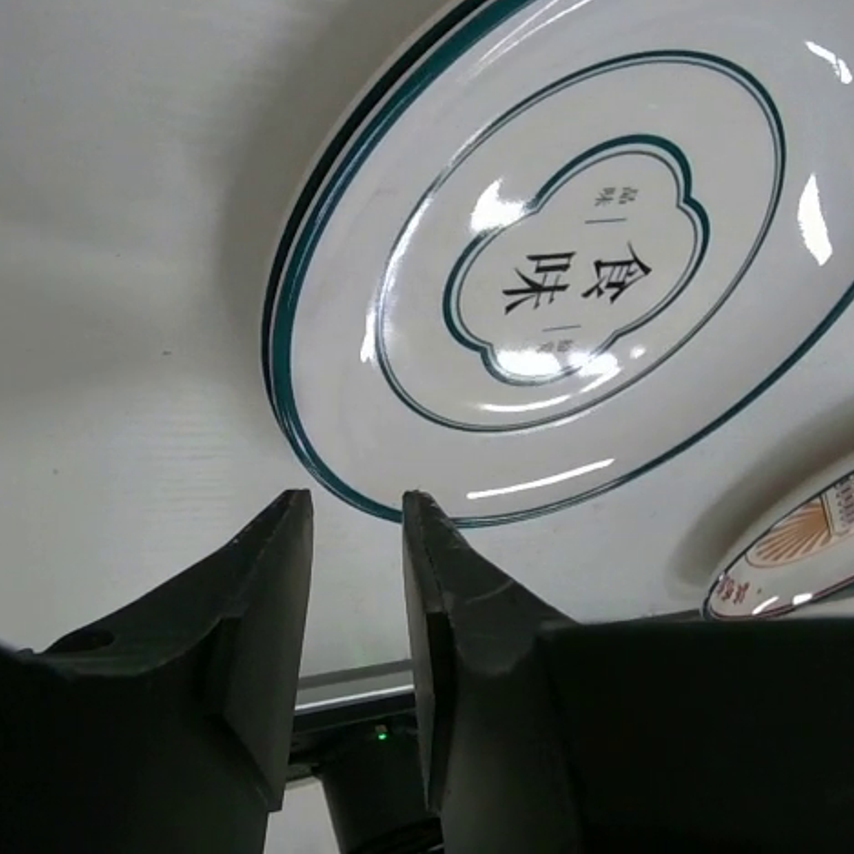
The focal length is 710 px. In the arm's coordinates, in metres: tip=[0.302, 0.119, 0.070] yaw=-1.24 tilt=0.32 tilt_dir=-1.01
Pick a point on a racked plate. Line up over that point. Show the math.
Racked plate: at (616, 199)
Spot straight below the gripper: (305, 379)
Gap right in the image ≈ 0.085 m
Gap up in the image ≈ 0.029 m
Image right, in the arm's axes = (cos(yaw), sin(yaw)) = (cos(-1.24), sin(-1.24)) = (0.325, -0.946)
Image up, in the arm's axes = (-sin(yaw), cos(yaw)) = (0.946, 0.325)
Move = gap right × image right + gap up × image up = 0.085 × (0.325, -0.946) + 0.029 × (0.946, 0.325) = (0.055, -0.071) m
Target = tip + move = (0.302, 0.119) + (0.055, -0.071) = (0.357, 0.048) m
Distance to move = √(0.055² + (-0.071)²) = 0.090 m
Lined up to begin with (within 0.02 m)? 0.090 ≥ 0.02, so no
